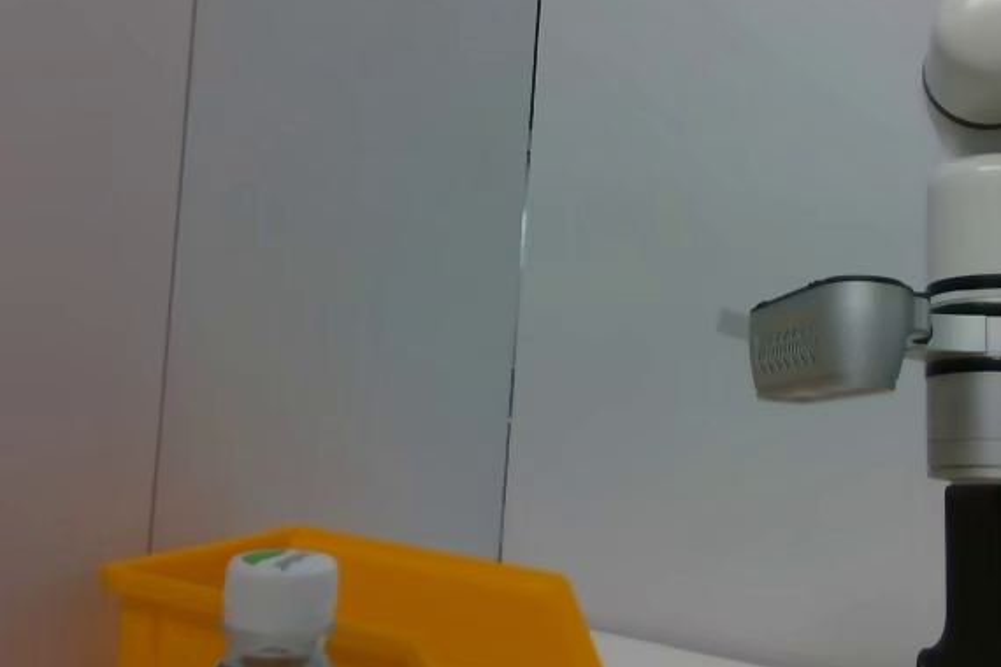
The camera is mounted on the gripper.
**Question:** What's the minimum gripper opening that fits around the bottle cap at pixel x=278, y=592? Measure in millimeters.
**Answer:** The bottle cap at pixel x=278, y=592: about 30 mm.

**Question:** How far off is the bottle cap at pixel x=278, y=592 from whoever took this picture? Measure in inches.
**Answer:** The depth is 11.7 in.

